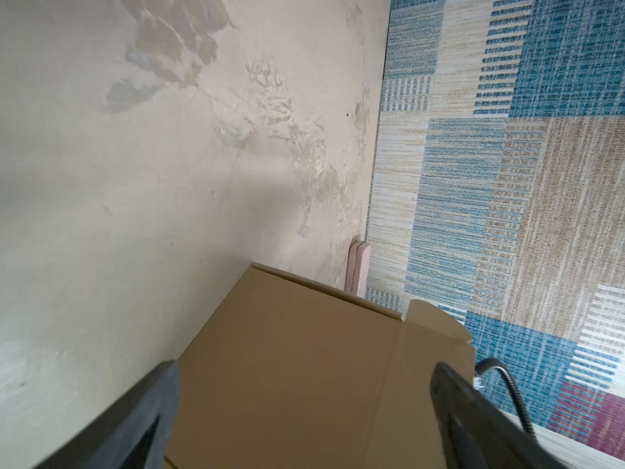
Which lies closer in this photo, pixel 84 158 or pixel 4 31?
pixel 4 31

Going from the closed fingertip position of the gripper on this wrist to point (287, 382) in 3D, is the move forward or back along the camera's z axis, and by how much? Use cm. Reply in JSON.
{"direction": "forward", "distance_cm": 8.7}

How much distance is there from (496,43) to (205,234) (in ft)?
2.022

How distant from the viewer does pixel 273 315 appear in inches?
8.76

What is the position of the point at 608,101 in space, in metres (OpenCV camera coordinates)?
(0.496, -0.209, 0.447)

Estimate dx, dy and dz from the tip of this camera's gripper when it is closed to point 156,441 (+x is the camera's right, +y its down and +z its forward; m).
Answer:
(-0.047, 0.013, -0.013)

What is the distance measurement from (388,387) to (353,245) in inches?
15.40

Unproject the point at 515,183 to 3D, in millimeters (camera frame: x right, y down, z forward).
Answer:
(403, -96, 529)

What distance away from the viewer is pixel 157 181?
0.167 meters

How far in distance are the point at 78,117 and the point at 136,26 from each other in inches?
2.31

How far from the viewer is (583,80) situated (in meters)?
0.454

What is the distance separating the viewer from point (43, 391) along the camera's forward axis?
134 millimetres

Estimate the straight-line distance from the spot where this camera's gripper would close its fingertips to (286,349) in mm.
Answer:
110

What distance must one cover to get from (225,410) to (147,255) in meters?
0.110

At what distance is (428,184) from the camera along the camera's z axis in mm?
602

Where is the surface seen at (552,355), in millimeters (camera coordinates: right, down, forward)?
(504, 237, 570)

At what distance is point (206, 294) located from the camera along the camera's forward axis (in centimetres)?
22.2

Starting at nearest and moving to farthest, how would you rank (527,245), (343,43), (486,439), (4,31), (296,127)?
(486,439) < (4,31) < (296,127) < (343,43) < (527,245)

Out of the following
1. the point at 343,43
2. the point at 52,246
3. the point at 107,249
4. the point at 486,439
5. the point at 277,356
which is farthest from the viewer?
the point at 343,43

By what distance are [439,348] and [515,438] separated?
130 mm

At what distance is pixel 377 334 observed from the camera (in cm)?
19.8

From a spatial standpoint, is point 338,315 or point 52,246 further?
point 338,315

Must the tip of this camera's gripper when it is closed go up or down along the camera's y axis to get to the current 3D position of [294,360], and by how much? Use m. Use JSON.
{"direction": "down", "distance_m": 0.038}

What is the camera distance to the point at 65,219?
0.423 ft

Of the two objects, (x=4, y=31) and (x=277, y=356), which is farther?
(x=277, y=356)

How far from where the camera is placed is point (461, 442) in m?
0.083

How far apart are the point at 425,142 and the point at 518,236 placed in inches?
10.34
